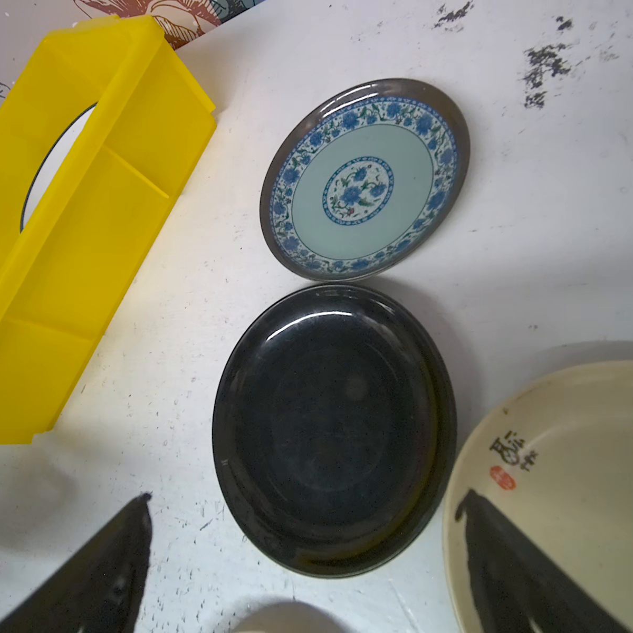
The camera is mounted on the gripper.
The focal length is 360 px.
Compared with the jaws, the black plate @ (333, 416) is off to the right.
Compared with the fingertips, the teal patterned plate @ (365, 176) sits off to the side by 40 mm to the right.
The camera sees the black plate @ (333, 416) at a depth of 218 mm.
Looking down the gripper's axis, the fingertips are behind the teal patterned plate @ (365, 176) by 214 mm.
